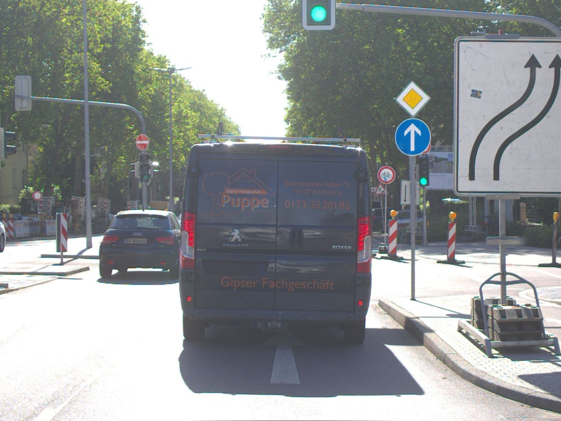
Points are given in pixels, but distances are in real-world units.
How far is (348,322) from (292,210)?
1260mm

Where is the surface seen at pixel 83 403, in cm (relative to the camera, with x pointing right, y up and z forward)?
(-146, -143, 893)

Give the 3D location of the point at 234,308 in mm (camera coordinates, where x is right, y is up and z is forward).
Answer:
(-469, -987, 12248)

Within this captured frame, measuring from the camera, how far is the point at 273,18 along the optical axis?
67316 millimetres

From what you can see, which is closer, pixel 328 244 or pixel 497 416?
pixel 497 416

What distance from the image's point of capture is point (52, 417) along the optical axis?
8490mm

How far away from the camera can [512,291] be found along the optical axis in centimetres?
2439

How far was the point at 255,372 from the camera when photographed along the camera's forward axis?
10.9 m

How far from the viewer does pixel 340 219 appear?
12205 millimetres

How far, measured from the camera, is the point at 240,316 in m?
12.2

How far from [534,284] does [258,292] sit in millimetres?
15450

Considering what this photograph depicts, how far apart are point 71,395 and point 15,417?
1108mm

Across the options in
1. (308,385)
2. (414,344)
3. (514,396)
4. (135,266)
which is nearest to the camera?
(514,396)

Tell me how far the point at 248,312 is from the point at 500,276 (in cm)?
1787

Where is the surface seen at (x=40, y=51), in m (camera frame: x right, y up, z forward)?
(-13.98, 9.22, 69.91)

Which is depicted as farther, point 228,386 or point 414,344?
point 414,344

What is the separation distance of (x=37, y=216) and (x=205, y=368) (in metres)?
70.3

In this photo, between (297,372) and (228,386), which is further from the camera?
(297,372)

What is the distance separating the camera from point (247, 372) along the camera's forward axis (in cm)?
1087

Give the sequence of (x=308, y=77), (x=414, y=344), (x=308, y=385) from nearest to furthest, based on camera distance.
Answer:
(x=308, y=385)
(x=414, y=344)
(x=308, y=77)

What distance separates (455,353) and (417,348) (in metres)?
0.95

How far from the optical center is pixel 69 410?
868cm

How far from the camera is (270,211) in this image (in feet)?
40.0
